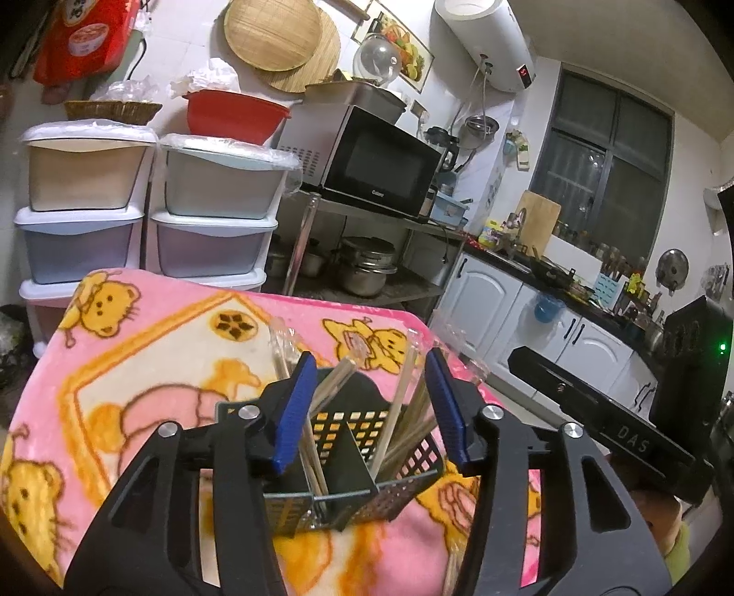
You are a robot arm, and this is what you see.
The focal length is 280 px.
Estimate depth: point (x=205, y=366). Roughly 348 millimeters.
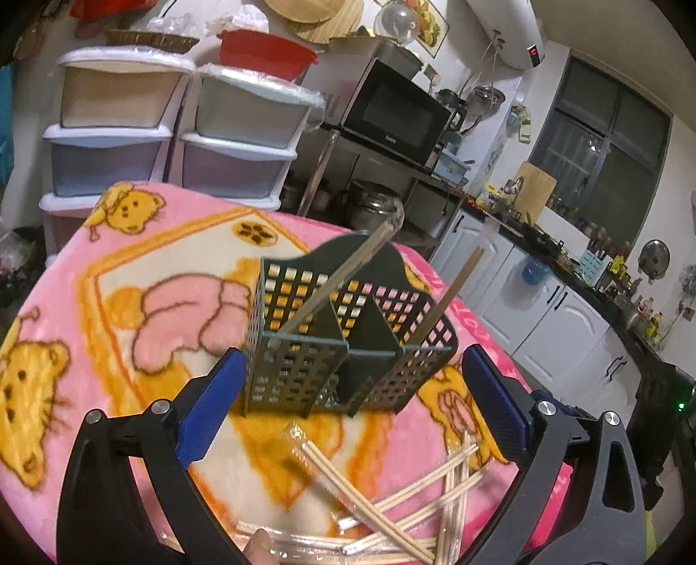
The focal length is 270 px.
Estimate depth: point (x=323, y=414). Roughly 248 millimeters.
